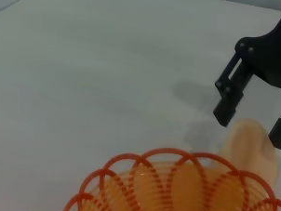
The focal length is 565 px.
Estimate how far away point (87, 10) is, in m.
0.87
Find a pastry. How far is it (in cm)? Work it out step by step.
Pixel: (247, 148)
Endpoints: (230, 135), (277, 162)
Span in pixels = √((277 - 230)² + (162 - 135)²) = 54 px
Actual span ≈ 4.9 cm
Depth = focal length × actual span / span in pixels = 565 × 4.9 / 54 = 51.3 cm
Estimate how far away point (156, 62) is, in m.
0.72
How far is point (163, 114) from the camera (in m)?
0.60
